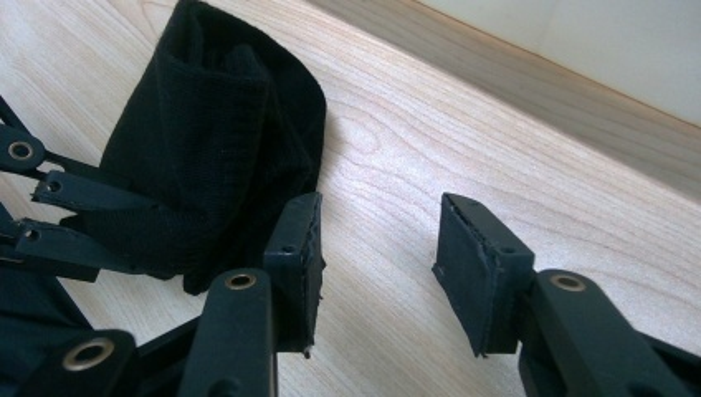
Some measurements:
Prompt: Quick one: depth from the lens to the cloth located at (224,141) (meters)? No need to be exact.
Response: Approx. 0.11 meters.

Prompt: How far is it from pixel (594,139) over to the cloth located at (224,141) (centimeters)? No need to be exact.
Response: Approx. 13 centimeters.

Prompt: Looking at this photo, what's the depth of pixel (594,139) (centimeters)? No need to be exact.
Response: Approx. 13 centimeters.

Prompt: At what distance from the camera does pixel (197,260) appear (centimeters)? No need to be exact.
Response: Approx. 12 centimeters.

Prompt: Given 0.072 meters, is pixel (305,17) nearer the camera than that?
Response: Nope.

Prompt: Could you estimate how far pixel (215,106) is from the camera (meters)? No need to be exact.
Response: Approx. 0.09 meters.

